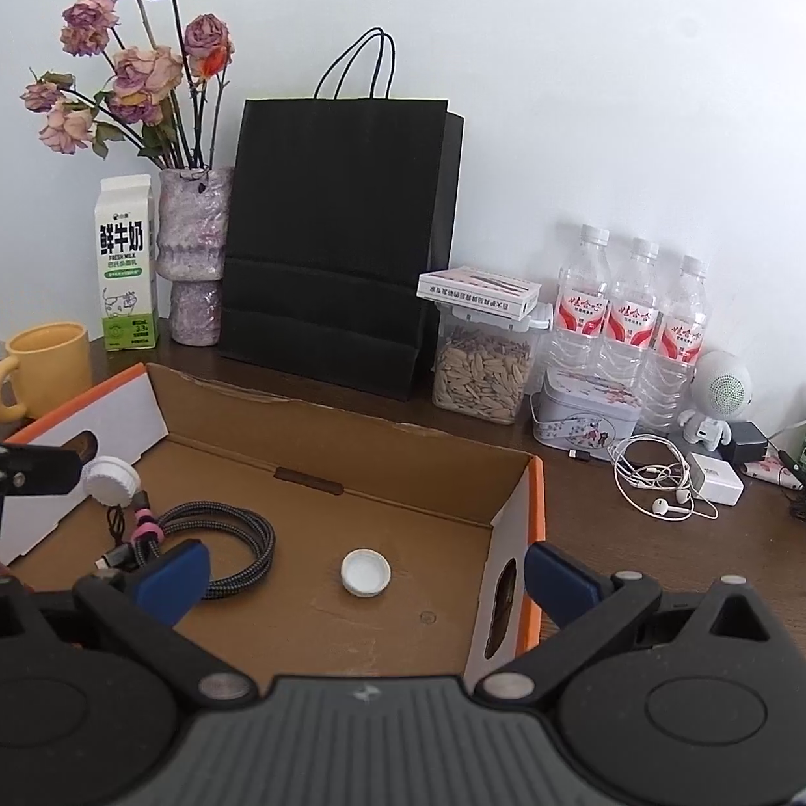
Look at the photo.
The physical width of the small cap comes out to 3.3 centimeters.
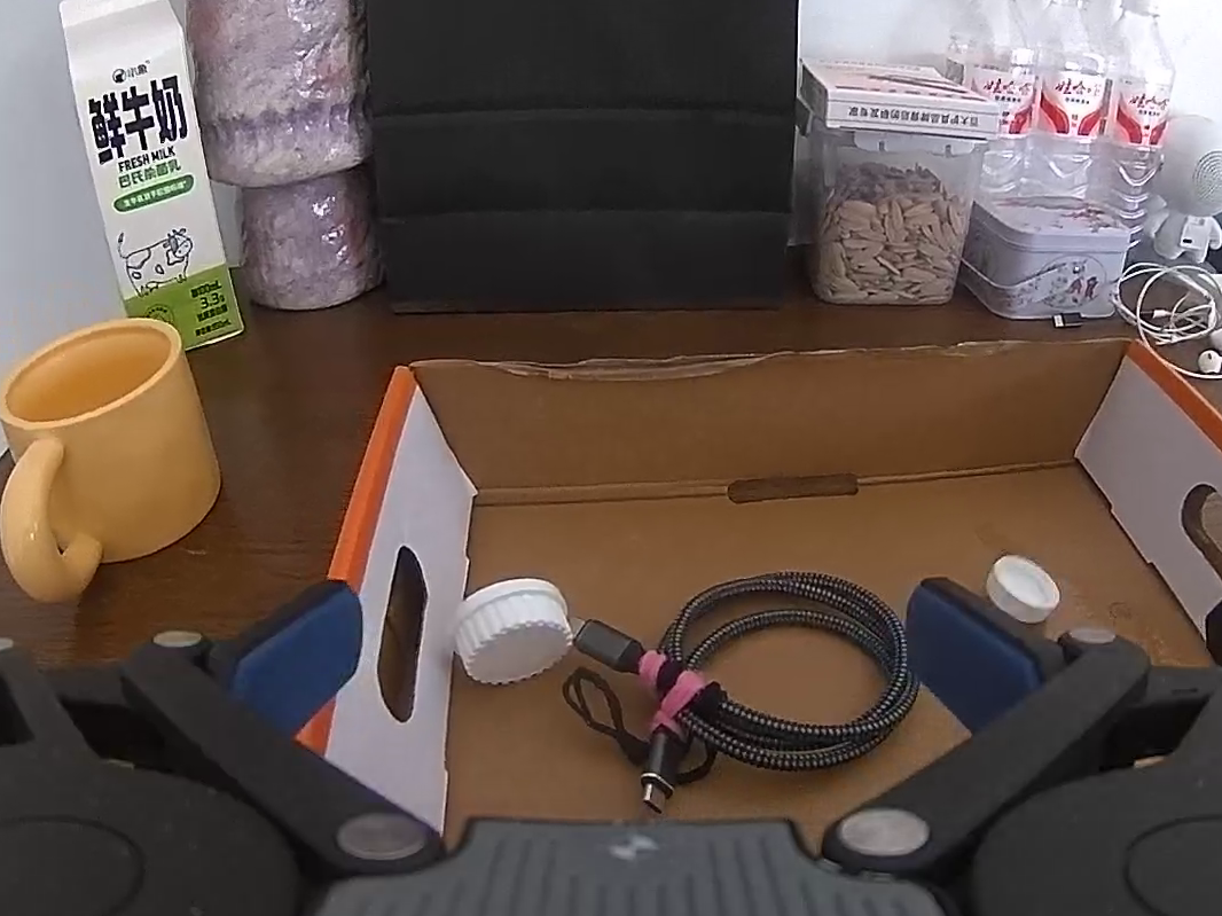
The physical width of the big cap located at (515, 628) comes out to 3.9 centimeters.
